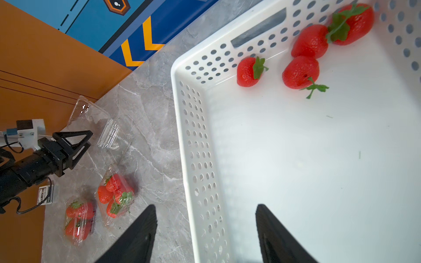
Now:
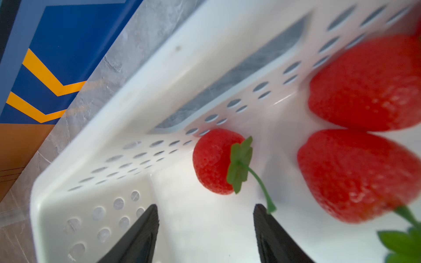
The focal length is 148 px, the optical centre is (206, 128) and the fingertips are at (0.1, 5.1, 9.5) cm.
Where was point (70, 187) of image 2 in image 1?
[188, 65]
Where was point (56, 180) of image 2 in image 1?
[189, 57]
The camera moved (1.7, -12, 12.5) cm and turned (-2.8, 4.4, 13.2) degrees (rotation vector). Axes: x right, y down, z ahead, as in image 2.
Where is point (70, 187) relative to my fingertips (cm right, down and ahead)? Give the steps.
Same point in image 1: (188, 65)
Lens distortion: small, but non-square pixels can throw off triangulation
Estimated depth ≈ 8.9 cm
Right of the camera = (x - centre x) × depth / focal length = (70 - 206) × 8.9 / 148 = -8.2 cm
Down from the camera = (y - centre y) × depth / focal length = (187 - 128) × 8.9 / 148 = 3.5 cm
From the fingertips = (right, down, depth) - fingertips = (-8.2, 3.5, 8.9) - (0.1, 5.1, 9.5) = (-8.3, -1.6, -0.6) cm
Between the fingers? no
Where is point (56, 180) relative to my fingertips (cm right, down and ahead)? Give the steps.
Same point in image 1: (189, 57)
Lens distortion: small, but non-square pixels can throw off triangulation
Estimated depth ≈ 7.8 cm
Right of the camera ≈ -8.0 cm
Down from the camera ≈ 2.6 cm
From the fingertips = (right, down, depth) - fingertips = (-8.0, 2.6, 7.8) - (0.1, 5.1, 9.5) = (-8.1, -2.5, -1.7) cm
Between the fingers? no
